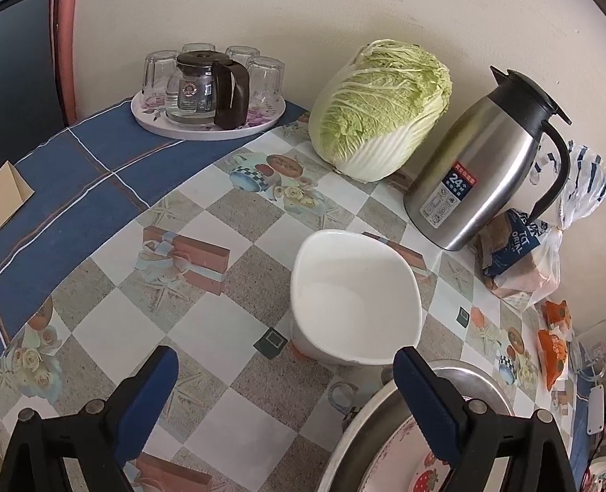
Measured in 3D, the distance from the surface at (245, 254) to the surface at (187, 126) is 9.1 inches.
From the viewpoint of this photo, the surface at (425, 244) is 13.9 inches away.
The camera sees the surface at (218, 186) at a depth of 11.7 inches.
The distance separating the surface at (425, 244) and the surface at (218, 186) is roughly 10.9 inches.
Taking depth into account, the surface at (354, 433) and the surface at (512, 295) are 13.5 inches apart.
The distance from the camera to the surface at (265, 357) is 8.0 inches.
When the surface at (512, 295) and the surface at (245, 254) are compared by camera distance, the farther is the surface at (512, 295).
